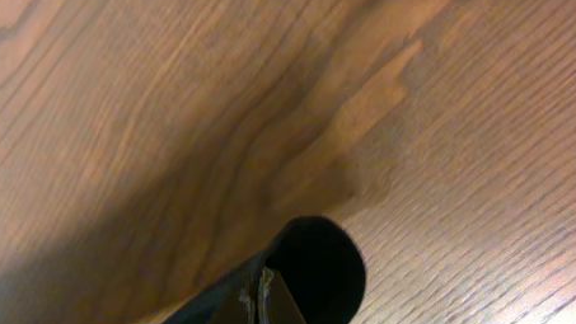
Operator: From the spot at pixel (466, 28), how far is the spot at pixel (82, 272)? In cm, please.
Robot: They're about 31.7 cm apart.
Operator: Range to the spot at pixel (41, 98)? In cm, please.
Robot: Its depth is about 32.0 cm.
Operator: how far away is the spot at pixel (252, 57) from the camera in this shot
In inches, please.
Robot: Roughly 9.5 in.
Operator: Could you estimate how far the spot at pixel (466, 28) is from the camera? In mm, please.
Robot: It's roughly 196 mm from the lens.
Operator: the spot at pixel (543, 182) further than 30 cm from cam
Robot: No.
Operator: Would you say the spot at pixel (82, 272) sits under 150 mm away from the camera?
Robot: No.
